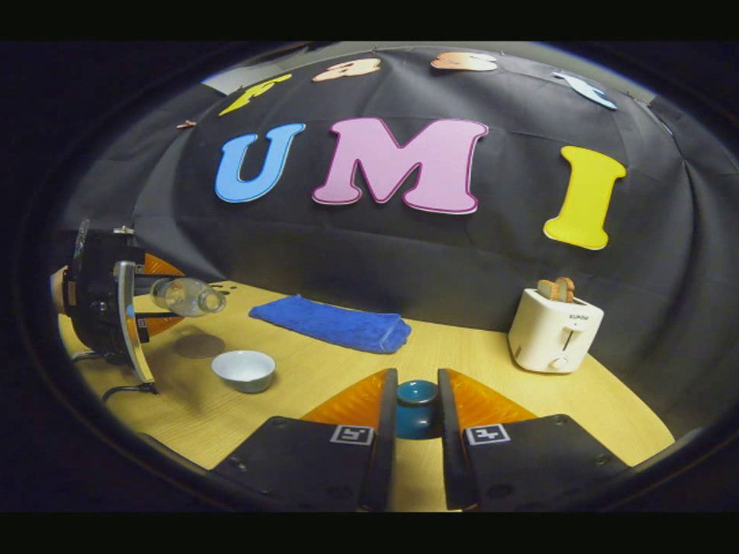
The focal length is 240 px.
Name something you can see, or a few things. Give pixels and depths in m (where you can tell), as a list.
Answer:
- folded blue towel [330,323]: 0.469 m
- white toaster [553,331]: 0.272 m
- dark teal teacup lid [417,408]: 0.103 m
- white teacup [244,369]: 0.265 m
- bottle [188,297]
- wooden table [461,362]: 0.351 m

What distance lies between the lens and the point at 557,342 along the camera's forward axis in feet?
0.883

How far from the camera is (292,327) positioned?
0.438 m

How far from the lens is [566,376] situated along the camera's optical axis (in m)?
0.266

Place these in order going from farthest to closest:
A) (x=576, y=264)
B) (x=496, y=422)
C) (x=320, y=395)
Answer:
(x=576, y=264) > (x=320, y=395) > (x=496, y=422)

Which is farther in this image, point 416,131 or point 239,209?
point 239,209

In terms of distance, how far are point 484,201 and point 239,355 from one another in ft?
1.739

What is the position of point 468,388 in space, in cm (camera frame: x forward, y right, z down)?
(10.3, 5.0, 6.7)

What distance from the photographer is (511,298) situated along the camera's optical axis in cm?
44.6

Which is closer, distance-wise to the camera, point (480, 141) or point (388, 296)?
point (480, 141)

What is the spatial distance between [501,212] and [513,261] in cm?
12.1

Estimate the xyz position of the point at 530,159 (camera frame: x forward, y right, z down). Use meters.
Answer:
(0.334, 0.315, -0.300)

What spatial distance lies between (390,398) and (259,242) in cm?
65.7

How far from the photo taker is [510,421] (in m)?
0.062

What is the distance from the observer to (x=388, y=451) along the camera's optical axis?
5.5 centimetres

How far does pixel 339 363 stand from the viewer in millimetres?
335

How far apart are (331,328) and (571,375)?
0.490 metres

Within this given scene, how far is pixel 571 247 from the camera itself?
0.355m
